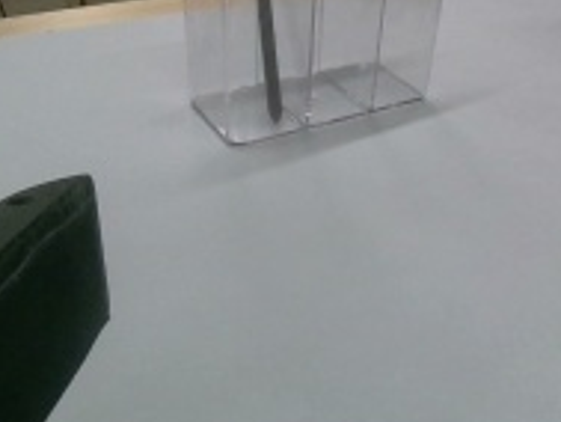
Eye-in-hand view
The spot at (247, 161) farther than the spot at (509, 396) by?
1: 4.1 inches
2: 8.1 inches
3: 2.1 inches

1

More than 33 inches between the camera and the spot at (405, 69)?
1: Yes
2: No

2

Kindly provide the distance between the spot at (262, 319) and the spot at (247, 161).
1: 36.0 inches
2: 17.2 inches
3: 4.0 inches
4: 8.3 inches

3

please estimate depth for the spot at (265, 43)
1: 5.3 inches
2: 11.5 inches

2

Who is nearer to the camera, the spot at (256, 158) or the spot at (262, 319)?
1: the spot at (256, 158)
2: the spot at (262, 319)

2

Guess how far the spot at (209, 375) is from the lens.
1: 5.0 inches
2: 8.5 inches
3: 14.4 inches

2

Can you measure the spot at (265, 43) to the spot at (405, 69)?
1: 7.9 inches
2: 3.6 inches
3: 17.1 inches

2

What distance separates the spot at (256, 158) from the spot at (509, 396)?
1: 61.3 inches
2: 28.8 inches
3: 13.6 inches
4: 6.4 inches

4

